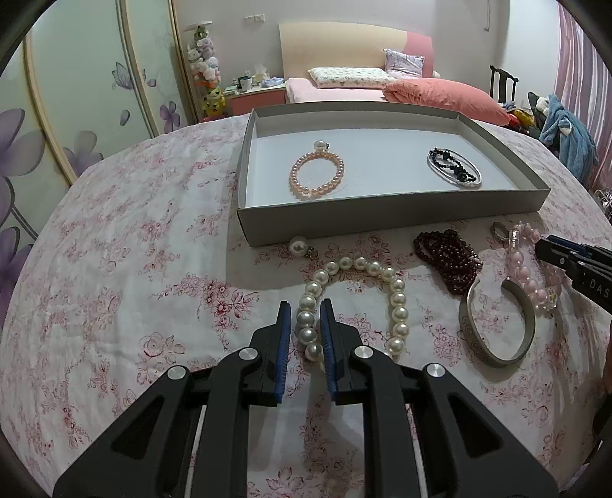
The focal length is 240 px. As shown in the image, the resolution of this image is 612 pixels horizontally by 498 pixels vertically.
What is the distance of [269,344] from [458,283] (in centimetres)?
12.2

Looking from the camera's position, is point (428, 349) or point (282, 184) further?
point (282, 184)

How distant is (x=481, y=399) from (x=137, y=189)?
37.4cm

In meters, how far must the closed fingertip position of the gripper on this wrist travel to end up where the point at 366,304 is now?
0.04

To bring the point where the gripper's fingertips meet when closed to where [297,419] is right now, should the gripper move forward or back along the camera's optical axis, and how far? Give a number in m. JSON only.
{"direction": "back", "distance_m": 0.038}

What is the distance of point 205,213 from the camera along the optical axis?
0.19m

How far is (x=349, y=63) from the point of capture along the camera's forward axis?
1.61 m

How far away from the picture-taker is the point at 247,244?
0.537ft

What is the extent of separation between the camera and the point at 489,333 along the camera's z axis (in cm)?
10.9

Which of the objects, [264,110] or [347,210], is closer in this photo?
[347,210]

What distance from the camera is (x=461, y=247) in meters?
0.14

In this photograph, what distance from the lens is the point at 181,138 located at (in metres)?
0.31

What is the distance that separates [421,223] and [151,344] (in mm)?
207

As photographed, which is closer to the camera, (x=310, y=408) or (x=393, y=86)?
(x=310, y=408)

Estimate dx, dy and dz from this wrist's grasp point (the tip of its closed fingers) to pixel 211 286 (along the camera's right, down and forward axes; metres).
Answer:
(-0.061, -0.011, 0.012)

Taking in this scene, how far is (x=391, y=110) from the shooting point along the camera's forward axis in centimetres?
28.1

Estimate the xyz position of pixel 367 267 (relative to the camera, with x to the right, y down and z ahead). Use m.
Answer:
(0.039, 0.012, 0.143)

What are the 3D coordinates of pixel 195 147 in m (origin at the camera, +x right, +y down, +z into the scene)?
(-0.153, -0.142, 0.282)

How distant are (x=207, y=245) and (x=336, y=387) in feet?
0.45

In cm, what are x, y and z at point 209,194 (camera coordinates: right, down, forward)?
(-9.0, -5.1, 20.5)

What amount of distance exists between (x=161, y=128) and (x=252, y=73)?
3.255 ft

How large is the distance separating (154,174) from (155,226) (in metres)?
0.11

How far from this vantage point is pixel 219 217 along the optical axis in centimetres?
18.4

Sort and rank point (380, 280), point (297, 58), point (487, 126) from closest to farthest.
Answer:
1. point (380, 280)
2. point (487, 126)
3. point (297, 58)

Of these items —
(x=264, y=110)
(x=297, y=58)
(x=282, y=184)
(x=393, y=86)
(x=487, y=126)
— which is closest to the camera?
(x=282, y=184)

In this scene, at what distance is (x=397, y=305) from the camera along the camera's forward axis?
0.13 meters

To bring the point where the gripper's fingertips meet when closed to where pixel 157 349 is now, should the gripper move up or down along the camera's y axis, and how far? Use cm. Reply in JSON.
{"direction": "down", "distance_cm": 2.6}
